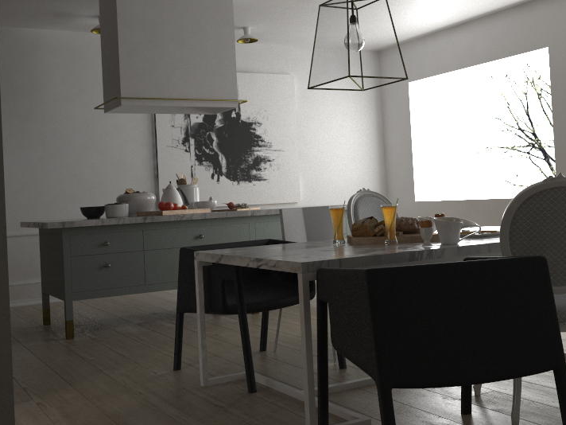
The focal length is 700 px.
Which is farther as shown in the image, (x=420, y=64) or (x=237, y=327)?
(x=420, y=64)

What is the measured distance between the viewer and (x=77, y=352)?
386 centimetres

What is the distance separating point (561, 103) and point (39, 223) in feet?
14.0

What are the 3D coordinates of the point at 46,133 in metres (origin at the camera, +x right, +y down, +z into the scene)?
(-2.06, -0.69, 6.00)

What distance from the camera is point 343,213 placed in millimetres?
3081

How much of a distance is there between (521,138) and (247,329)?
4.70 meters

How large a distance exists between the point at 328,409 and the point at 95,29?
420 cm

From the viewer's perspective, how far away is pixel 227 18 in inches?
203

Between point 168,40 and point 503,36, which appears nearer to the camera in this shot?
point 168,40

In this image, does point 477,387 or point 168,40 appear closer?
point 477,387

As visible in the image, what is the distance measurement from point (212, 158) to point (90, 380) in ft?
12.4

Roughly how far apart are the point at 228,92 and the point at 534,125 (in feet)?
10.3

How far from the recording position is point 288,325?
14.5ft

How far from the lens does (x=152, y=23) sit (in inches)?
190

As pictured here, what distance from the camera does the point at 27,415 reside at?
2721mm

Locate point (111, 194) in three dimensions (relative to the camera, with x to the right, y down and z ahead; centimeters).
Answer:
(-155, -16, 630)

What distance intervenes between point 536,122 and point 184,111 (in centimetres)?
337

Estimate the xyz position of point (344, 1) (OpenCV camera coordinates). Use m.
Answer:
(0.25, -0.87, 2.90)

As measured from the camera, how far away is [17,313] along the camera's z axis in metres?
5.41

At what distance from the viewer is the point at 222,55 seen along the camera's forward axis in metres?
5.12

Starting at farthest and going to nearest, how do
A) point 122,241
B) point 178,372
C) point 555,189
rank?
point 122,241 → point 178,372 → point 555,189

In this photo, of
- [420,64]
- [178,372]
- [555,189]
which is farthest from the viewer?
[420,64]

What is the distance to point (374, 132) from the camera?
25.7 feet
